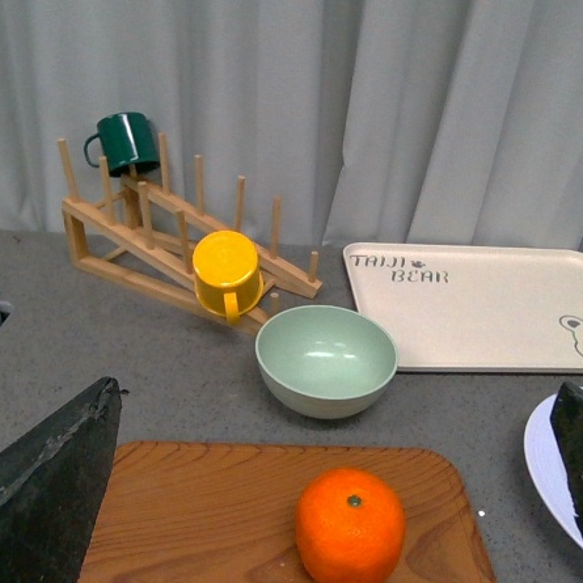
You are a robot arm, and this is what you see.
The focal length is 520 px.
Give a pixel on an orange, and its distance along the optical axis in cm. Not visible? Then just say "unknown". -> column 350, row 529, 32.0 centimeters
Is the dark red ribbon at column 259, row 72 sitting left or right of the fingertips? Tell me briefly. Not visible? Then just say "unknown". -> unknown
